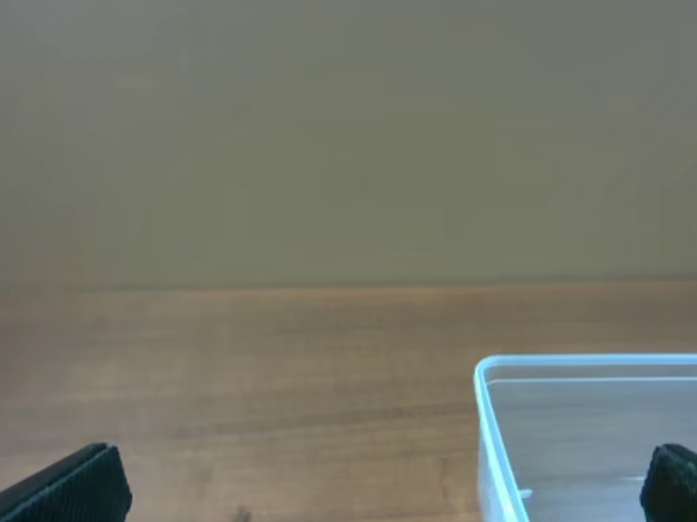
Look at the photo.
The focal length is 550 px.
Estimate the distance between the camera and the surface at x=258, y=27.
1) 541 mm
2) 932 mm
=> 1
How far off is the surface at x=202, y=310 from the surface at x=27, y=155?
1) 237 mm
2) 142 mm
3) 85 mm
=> 1
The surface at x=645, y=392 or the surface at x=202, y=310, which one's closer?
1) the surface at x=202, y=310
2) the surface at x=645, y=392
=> 2
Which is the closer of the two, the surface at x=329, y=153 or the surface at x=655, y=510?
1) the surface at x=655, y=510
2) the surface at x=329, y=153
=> 1
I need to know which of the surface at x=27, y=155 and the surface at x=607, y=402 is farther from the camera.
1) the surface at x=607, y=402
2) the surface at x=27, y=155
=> 2
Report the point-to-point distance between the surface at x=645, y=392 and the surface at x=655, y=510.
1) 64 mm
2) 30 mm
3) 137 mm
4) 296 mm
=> 4
